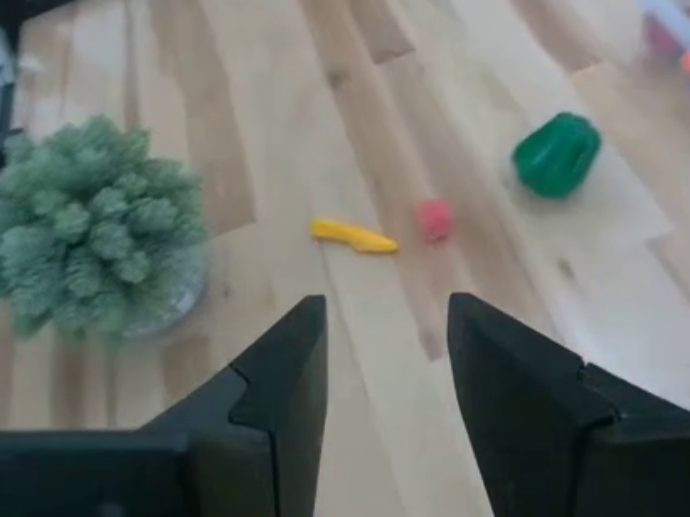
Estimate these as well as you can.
The dark green lobed toy vegetable at x=554, y=157 is roughly 2 in across.
